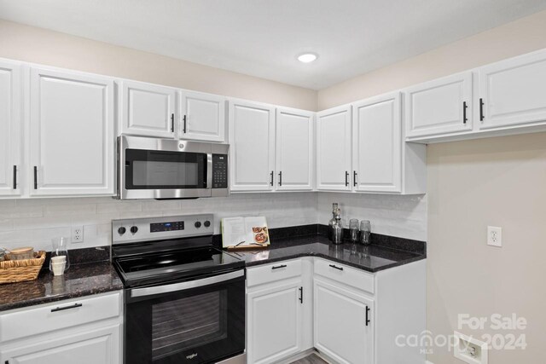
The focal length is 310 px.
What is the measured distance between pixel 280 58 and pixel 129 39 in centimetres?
117

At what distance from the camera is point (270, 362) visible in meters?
2.38

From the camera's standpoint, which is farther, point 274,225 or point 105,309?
point 274,225

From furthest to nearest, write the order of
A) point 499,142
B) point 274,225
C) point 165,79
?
point 274,225
point 165,79
point 499,142

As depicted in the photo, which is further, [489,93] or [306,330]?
[306,330]

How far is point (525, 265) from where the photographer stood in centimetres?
194

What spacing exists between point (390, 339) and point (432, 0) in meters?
2.21

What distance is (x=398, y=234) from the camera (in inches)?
105

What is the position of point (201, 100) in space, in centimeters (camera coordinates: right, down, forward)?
(-55, -63, 239)

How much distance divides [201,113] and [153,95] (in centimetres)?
36

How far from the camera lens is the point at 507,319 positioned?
2.03 metres

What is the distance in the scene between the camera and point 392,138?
237 cm

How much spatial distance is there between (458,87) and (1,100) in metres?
2.74

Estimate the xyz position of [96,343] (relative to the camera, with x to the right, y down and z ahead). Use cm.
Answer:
(-99, 91, 172)

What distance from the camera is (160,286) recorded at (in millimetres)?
1864

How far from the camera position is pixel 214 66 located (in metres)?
2.76

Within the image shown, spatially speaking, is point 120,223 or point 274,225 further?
point 274,225

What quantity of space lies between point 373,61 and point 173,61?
1.71m

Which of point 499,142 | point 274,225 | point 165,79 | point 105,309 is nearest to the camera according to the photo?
point 105,309

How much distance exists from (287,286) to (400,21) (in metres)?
2.07

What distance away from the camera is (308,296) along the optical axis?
8.49 feet

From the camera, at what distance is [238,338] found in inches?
86.0

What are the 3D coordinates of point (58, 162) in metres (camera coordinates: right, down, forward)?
(-1.32, -0.12, 1.89)
